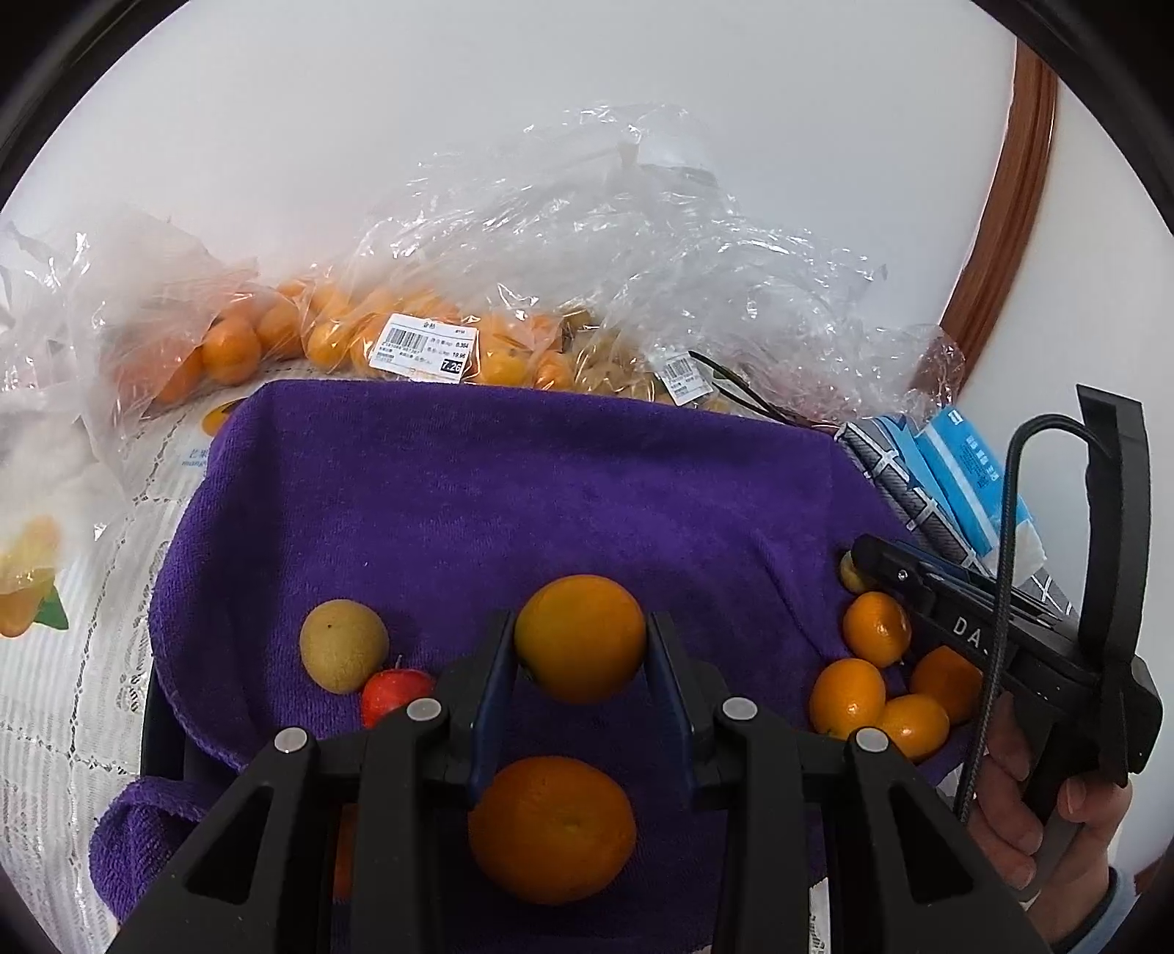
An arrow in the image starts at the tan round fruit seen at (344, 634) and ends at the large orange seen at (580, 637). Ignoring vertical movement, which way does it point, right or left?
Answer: right
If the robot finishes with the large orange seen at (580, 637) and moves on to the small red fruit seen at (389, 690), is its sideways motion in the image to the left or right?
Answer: left
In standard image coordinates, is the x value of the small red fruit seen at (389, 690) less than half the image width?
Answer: yes
